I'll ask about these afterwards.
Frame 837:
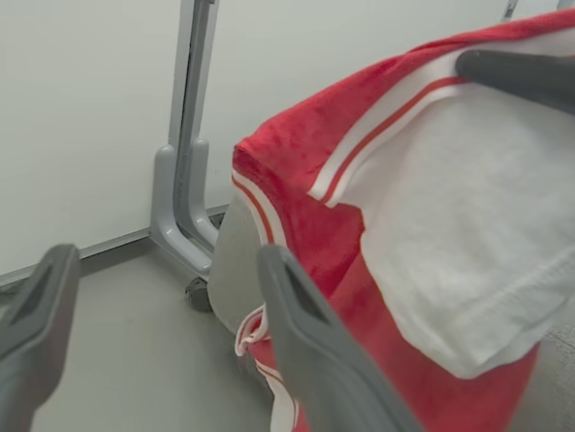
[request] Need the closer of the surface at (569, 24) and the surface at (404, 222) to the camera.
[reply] The surface at (569, 24).
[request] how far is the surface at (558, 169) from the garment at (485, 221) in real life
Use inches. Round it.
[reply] 1 inch.
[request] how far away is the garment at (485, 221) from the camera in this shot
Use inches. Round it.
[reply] 8 inches.
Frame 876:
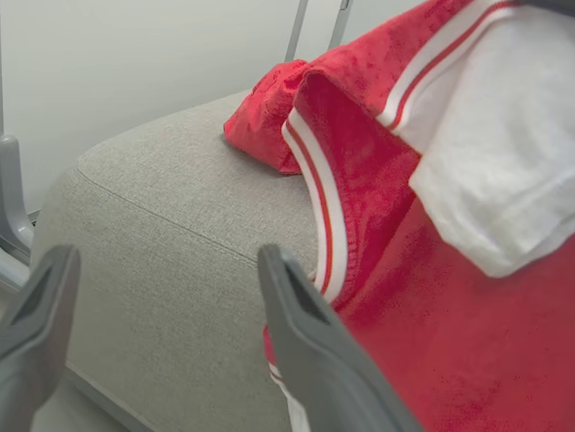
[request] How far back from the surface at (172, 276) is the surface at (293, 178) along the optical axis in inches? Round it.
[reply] 3 inches.
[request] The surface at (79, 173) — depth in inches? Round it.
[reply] 18 inches.
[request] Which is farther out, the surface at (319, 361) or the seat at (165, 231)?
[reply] The seat at (165, 231).
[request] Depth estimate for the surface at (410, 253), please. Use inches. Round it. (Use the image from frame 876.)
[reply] 10 inches.
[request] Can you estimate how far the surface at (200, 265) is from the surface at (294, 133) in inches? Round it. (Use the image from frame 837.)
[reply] 25 inches.
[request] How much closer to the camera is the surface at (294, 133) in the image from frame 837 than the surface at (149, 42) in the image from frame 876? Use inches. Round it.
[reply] 27 inches.
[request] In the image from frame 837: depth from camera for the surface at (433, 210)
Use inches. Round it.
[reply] 8 inches.
